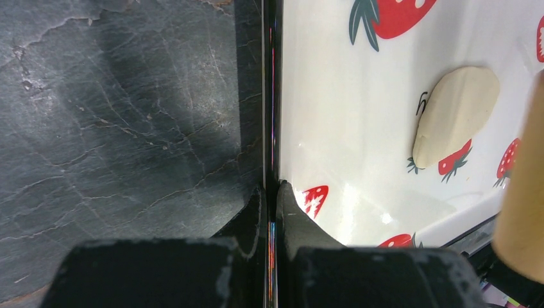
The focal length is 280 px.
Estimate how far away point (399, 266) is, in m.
0.033
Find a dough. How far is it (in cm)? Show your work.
Pixel: (455, 115)
Opposite edges: (424, 168), (481, 67)
Apparent size = √((481 − 424)² + (168 − 67)²) = 116 px
Physical size ≈ 8.6 cm
Distance = focal length × physical size ÷ apparent size = 280 × 8.6 ÷ 116 = 20.8 cm
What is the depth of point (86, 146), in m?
0.103
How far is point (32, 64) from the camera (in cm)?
8.6
